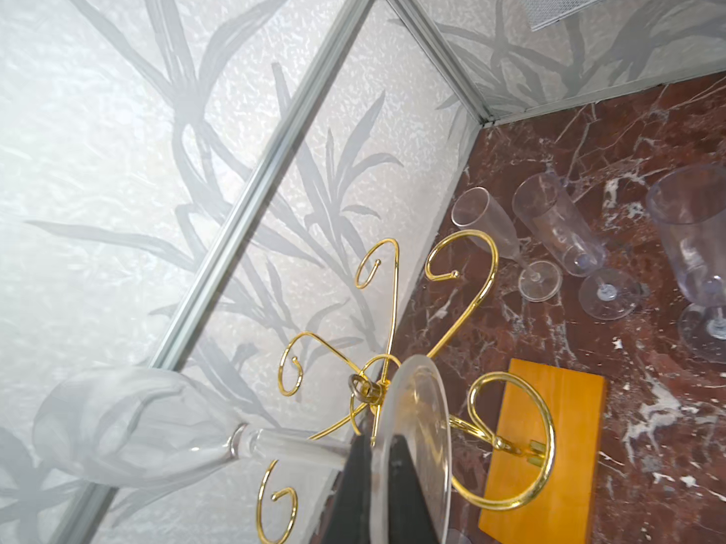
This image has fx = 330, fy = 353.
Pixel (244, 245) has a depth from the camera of 58 centimeters.
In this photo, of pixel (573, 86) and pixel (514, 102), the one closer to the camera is pixel (573, 86).
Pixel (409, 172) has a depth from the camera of 75 centimeters.
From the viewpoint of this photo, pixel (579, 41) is 58 centimeters away.
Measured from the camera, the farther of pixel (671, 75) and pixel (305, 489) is pixel (305, 489).
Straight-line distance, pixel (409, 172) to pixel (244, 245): 39 centimeters.
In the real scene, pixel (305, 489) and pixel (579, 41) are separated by 97 centimeters, point to point.
